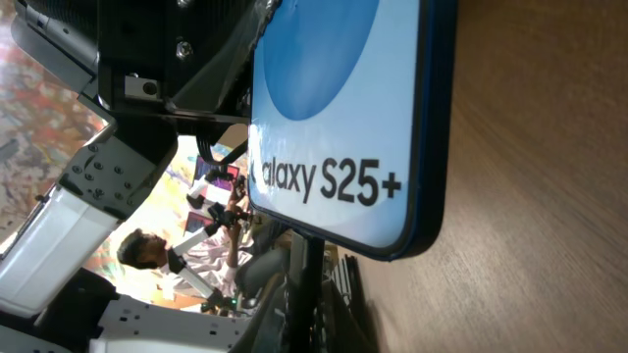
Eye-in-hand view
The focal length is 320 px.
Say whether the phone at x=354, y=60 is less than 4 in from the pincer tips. yes
